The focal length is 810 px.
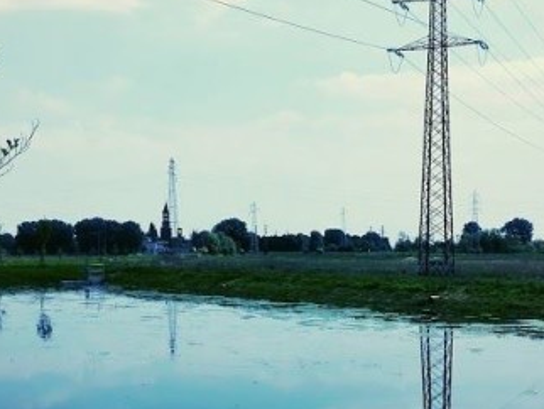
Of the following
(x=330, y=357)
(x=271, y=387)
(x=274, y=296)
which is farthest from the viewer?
(x=274, y=296)

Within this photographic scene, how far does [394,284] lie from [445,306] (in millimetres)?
7812

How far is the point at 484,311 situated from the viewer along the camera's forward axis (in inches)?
1642

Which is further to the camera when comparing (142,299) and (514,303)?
(142,299)

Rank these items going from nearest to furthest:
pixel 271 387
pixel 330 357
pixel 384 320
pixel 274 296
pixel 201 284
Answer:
1. pixel 271 387
2. pixel 330 357
3. pixel 384 320
4. pixel 274 296
5. pixel 201 284

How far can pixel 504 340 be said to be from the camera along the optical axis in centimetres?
3207

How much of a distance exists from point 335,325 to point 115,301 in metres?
21.5

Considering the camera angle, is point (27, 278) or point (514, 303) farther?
point (27, 278)

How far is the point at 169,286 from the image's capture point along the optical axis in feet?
222

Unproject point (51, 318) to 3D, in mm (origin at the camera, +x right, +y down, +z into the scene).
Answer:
(-11586, 6076, 42740)

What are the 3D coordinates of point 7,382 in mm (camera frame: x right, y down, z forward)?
(-7700, 5235, 23587)

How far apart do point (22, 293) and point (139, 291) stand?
8.83 m

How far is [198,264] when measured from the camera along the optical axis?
7799 cm

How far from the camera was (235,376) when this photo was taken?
80.3ft

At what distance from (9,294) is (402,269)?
29034mm

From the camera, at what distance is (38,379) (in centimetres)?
2411

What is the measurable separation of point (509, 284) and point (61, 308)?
89.5ft

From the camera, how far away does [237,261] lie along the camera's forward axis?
254ft

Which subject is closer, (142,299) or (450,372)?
(450,372)

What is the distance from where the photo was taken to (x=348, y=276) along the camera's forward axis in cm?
5840

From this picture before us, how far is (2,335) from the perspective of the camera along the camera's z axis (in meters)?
35.0

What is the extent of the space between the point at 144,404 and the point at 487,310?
26168 millimetres

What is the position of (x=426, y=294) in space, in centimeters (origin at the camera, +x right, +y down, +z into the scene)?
(924, 543, 4738)
